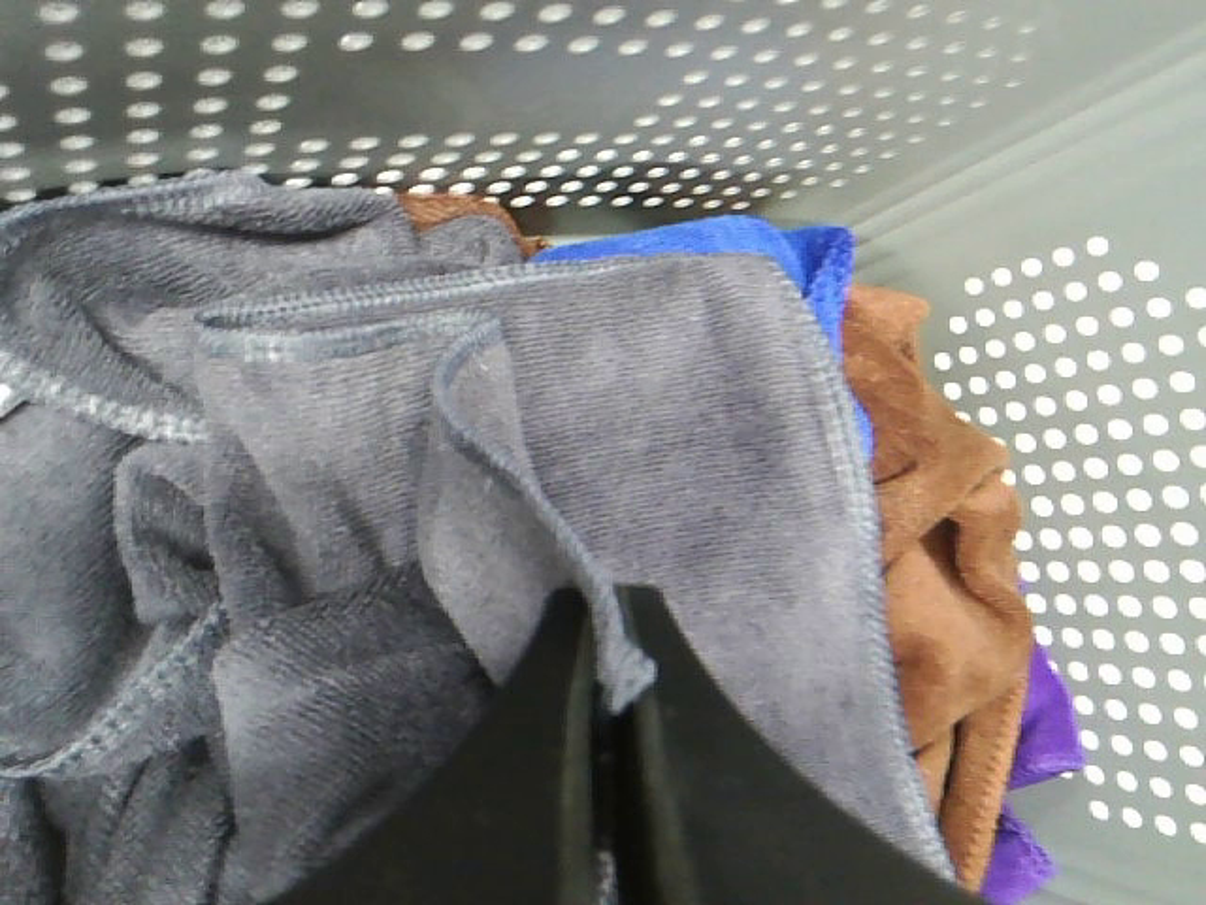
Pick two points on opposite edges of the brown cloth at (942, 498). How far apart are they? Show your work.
Physical size ≈ 14.8 cm
Endpoints: (908, 295), (996, 817)
Apparent size = √((996 - 908)² + (817 - 295)²) = 529 px
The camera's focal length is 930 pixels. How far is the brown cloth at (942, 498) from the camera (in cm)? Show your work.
Depth = focal length · physical size / apparent size = 930 · 14.8 / 529 = 26.0 cm
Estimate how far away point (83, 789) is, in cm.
16.5
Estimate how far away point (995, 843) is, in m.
0.293
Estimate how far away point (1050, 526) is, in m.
0.288
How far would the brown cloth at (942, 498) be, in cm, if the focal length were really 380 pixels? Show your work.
Depth = focal length · physical size / apparent size = 380 · 14.8 / 529 = 10.6 cm
